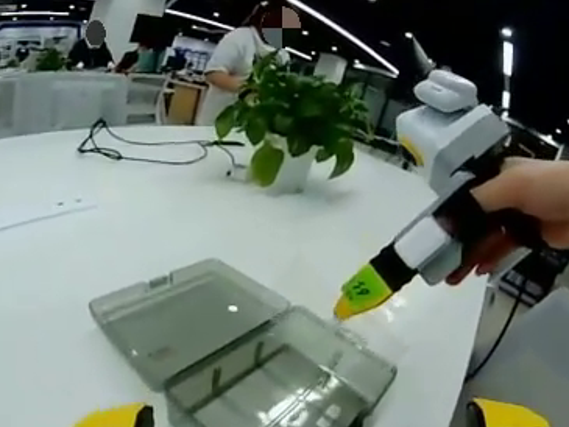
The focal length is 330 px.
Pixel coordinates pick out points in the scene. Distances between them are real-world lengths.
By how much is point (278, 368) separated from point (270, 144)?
1.634 ft

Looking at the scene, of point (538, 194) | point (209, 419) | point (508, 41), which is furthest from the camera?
point (508, 41)

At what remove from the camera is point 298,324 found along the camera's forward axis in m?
0.30

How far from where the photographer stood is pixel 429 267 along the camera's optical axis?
0.19m

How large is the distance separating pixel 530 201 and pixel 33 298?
436mm

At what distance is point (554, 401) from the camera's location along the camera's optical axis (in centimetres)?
18.3

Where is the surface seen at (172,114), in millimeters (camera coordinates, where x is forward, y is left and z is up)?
(4479, 1634, 1482)

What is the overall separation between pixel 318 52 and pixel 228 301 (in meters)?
5.77

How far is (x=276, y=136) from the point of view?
685mm

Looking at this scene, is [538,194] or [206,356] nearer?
[538,194]

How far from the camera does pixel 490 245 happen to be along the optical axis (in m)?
0.21

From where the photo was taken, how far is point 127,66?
3420 millimetres

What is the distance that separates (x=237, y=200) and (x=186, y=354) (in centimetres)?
43.3

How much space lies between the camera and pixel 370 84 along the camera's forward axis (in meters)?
5.08

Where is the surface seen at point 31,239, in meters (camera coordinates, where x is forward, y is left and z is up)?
(0.347, 0.341, -0.019)

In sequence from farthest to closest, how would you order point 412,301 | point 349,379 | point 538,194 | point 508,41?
1. point 508,41
2. point 412,301
3. point 349,379
4. point 538,194

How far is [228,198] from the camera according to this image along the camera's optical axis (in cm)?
63.9

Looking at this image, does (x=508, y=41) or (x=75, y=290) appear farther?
(x=508, y=41)

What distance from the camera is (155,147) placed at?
0.87 meters

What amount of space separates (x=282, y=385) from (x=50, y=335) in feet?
0.73

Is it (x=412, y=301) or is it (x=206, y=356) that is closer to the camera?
(x=206, y=356)

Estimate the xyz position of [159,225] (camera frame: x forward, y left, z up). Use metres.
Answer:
(0.472, 0.188, -0.013)

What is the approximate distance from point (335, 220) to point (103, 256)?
18.23 inches
